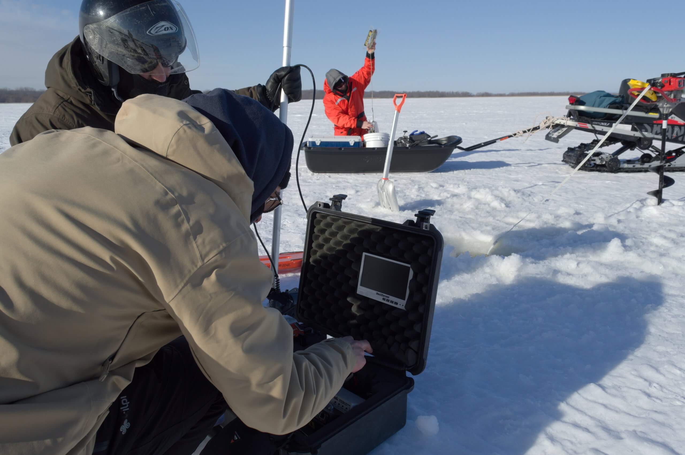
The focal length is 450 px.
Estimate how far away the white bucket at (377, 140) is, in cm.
623.8
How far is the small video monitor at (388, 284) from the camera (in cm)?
182.6
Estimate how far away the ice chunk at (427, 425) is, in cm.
170.3
